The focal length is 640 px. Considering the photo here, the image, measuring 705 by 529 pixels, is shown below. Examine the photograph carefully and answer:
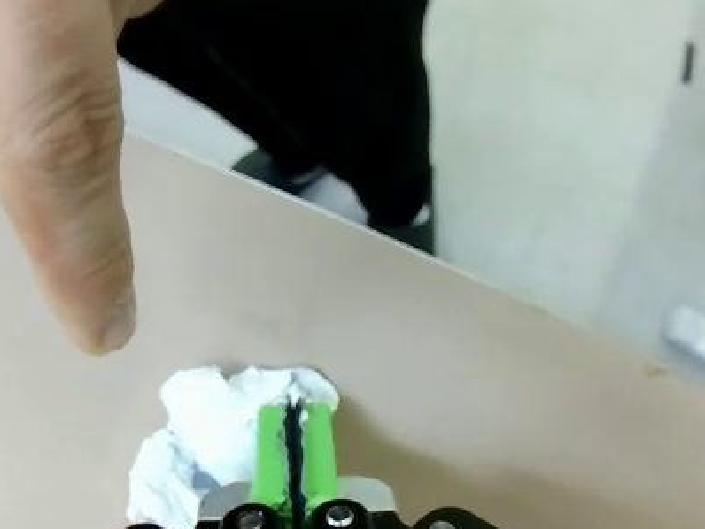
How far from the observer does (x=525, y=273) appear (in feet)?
3.487

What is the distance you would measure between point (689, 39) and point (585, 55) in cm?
22.9

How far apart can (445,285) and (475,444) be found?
0.042m

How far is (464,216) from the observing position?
1.096 m

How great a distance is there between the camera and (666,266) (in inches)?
40.38

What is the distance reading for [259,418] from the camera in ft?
0.471

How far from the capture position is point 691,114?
3.486 feet

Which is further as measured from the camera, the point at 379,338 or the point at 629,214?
the point at 629,214

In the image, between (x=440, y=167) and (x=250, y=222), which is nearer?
(x=250, y=222)

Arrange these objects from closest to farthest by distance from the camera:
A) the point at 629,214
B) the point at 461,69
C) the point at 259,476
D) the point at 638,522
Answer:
the point at 259,476 → the point at 638,522 → the point at 629,214 → the point at 461,69

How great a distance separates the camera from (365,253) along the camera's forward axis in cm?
17.4

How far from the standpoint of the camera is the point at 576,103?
110.1 centimetres

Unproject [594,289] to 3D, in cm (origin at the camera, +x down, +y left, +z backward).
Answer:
(3.9, -40.7, -103.9)

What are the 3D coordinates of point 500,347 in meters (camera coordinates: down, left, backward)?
(0.021, -0.038, -0.164)

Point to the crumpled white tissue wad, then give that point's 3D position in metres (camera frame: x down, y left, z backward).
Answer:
(192,429), at (0.042, 0.040, -0.158)

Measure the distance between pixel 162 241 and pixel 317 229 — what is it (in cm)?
4.7

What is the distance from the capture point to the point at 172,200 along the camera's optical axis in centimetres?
18.5

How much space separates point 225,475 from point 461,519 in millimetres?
69
